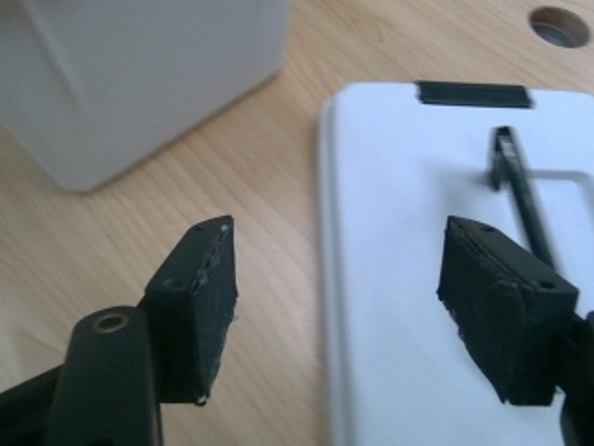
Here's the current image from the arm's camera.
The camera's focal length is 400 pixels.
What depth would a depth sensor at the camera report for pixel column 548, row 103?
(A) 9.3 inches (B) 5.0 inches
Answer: A
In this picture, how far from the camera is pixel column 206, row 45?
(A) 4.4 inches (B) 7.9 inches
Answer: B
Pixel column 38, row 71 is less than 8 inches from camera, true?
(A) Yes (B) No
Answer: A
